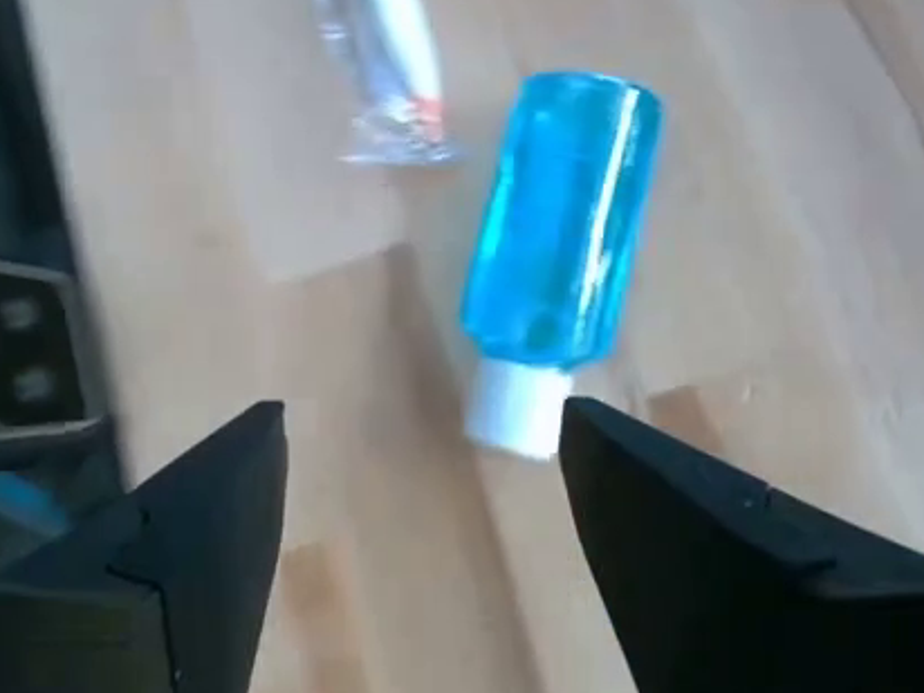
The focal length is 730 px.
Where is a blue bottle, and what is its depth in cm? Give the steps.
Location: (555, 252)
Opposite edges: (507, 450), (597, 75)
Span in the image = √((597 - 507)² + (450 - 75)²) = 386 px
Actual span ≈ 8.9 cm
Distance from the camera = focal length · actual span / span in the image = 730 · 8.9 / 386 = 16.8 cm
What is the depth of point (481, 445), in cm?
18.2
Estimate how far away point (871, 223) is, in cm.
16.9
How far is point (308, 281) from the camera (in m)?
0.196
